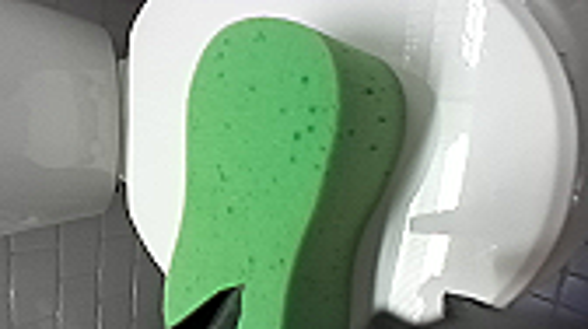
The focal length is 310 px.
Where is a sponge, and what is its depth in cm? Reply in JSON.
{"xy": [264, 159], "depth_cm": 15.0}
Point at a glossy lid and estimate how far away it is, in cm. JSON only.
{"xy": [491, 131], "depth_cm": 14.0}
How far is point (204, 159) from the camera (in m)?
0.184
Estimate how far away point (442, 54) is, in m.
0.153
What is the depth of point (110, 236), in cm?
72.3
